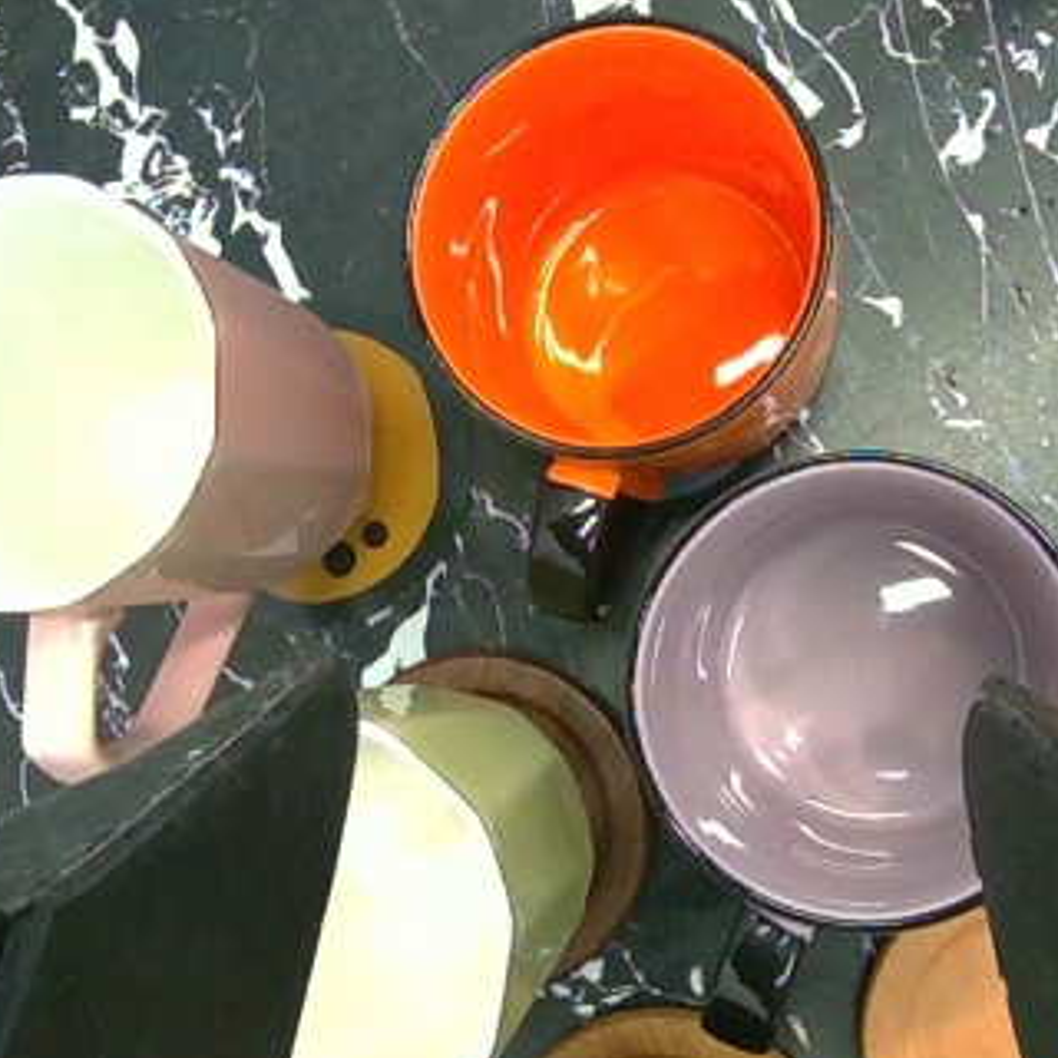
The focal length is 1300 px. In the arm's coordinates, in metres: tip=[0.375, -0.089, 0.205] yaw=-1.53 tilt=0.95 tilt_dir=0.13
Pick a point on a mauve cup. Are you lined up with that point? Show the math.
Mauve cup: pixel (828, 623)
Where the gripper would land if lowered straight down: (753, 661)
Offset right in the picture ≈ 0.018 m
Offset up in the picture ≈ 0.009 m
Picture right, in the arm's axes = (cos(yaw), sin(yaw)) = (cos(-1.53), sin(-1.53)) = (0.041, -0.999)
Picture up, in the arm's axes = (-sin(yaw), cos(yaw)) = (0.999, 0.041)
Move = offset right · picture right + offset up · picture up = 0.018 · (0.041, -0.999) + 0.009 · (0.999, 0.041) = (0.010, -0.018) m
Goal = tip + move = (0.375, -0.089) + (0.010, -0.018) = (0.385, -0.107) m
Distance to move = √(0.010² + (-0.018)²) = 0.021 m
Lined up (within 0.02 m)? 0.021 ≥ 0.02, so no
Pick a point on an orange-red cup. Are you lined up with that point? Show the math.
Orange-red cup: pixel (619, 203)
Where the gripper would land if lowered straight down: (753, 661)
Offset right in the picture ≈ -0.033 m
Offset up in the picture ≈ 0.116 m
Picture right, in the arm's axes = (cos(yaw), sin(yaw)) = (cos(-1.53), sin(-1.53)) = (0.041, -0.999)
Picture up, in the arm's axes = (-sin(yaw), cos(yaw)) = (0.999, 0.041)
Move = offset right · picture right + offset up · picture up = -0.033 · (0.041, -0.999) + 0.116 · (0.999, 0.041) = (0.115, 0.038) m
Goal = tip + move = (0.375, -0.089) + (0.115, 0.038) = (0.490, -0.051) m
Distance to move = √(0.115² + 0.038²) = 0.121 m
Lined up (within 0.02 m)? 0.121 ≥ 0.02, so no
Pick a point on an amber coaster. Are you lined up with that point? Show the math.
Amber coaster: pixel (937, 1029)
Where the gripper would land if lowered straight down: (753, 661)
Offset right in the picture ≈ 0.044 m
Offset up in the picture ≈ -0.091 m
Picture right, in the arm's axes = (cos(yaw), sin(yaw)) = (cos(-1.53), sin(-1.53)) = (0.041, -0.999)
Picture up, in the arm's axes = (-sin(yaw), cos(yaw)) = (0.999, 0.041)
Move = offset right · picture right + offset up · picture up = 0.044 · (0.041, -0.999) + (-0.091) · (0.999, 0.041) = (-0.089, -0.048) m
Goal = tip + move = (0.375, -0.089) + (-0.089, -0.048) = (0.286, -0.137) m
Distance to move = √((-0.089)² + (-0.048)²) = 0.101 m
Lined up (within 0.02 m)? 0.101 ≥ 0.02, so no
